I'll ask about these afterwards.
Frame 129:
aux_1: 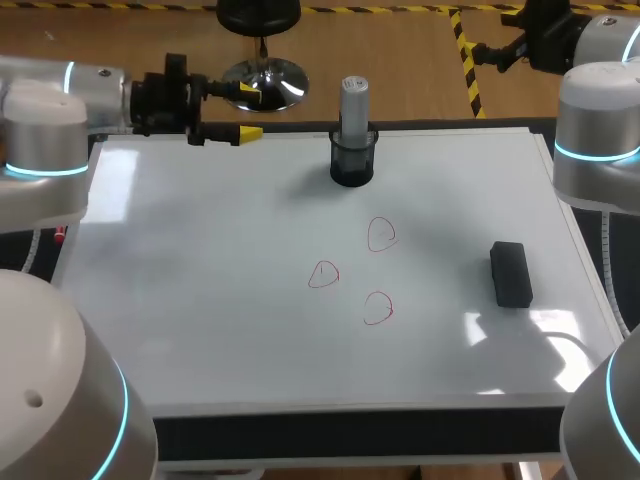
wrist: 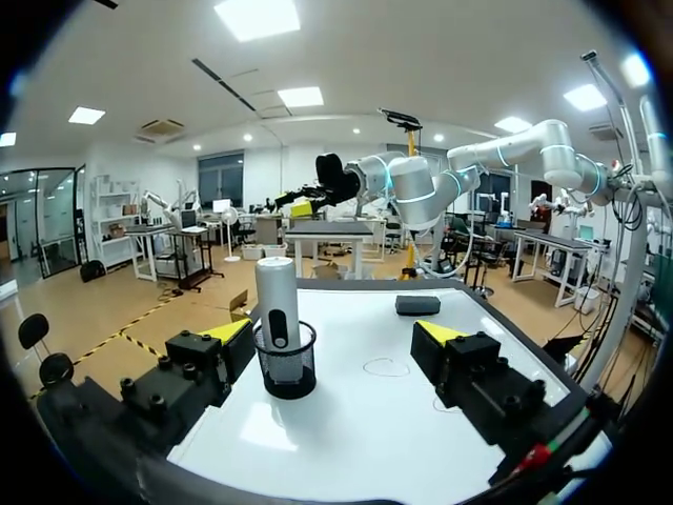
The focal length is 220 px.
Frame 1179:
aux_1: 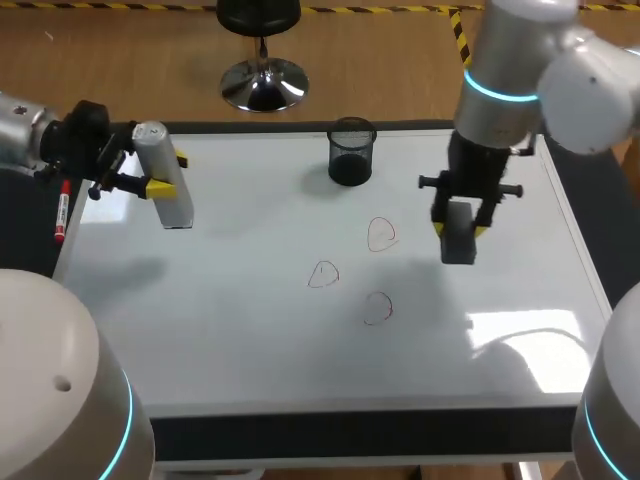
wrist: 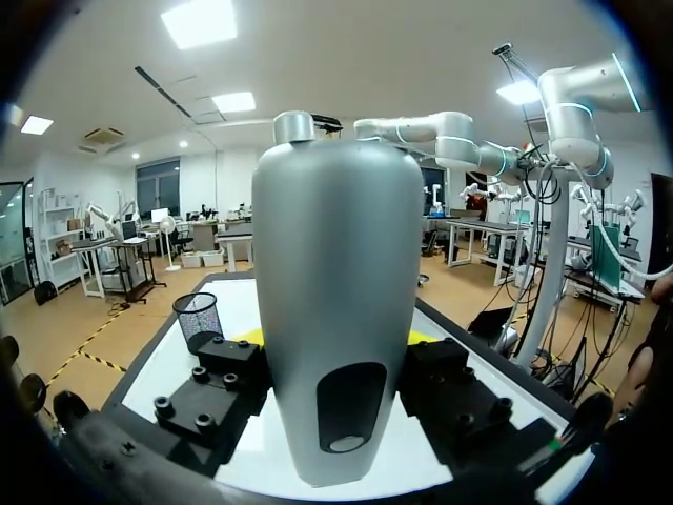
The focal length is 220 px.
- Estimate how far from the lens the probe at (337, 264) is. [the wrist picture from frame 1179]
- 6 cm
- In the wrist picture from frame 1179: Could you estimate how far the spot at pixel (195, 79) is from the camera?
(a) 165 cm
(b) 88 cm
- a
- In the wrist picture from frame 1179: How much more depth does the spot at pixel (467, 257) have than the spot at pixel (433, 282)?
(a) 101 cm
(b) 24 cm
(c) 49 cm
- a
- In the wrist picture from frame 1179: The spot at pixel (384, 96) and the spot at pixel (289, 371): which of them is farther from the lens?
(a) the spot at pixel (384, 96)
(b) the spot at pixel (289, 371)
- a
